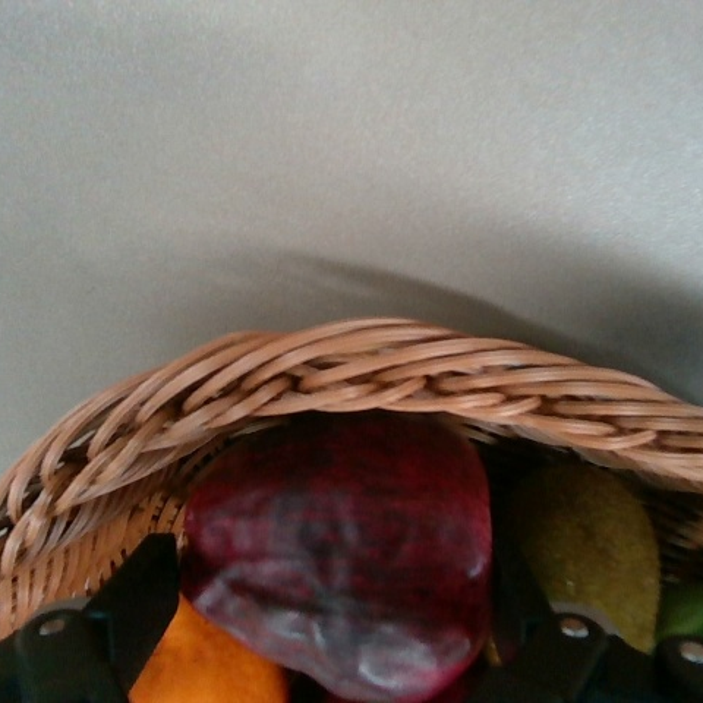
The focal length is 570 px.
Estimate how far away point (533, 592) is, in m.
0.122
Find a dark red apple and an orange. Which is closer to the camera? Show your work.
Dark red apple: at (333, 544), depth ≈ 12.5 cm
Orange: at (194, 667), depth ≈ 16.0 cm
Compare the depths: 12.5 < 16.0
Answer: dark red apple
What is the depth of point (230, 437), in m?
0.178
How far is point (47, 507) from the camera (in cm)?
12.9
